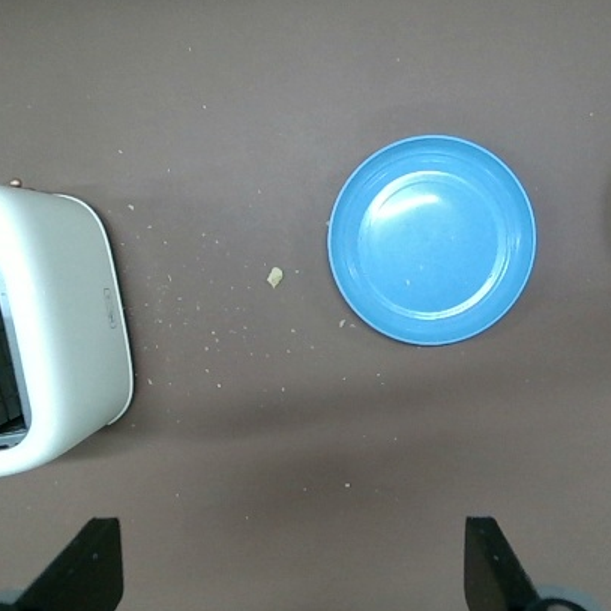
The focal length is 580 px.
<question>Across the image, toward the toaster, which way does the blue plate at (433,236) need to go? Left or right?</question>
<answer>left</answer>
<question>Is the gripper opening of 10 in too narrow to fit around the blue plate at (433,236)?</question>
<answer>no</answer>
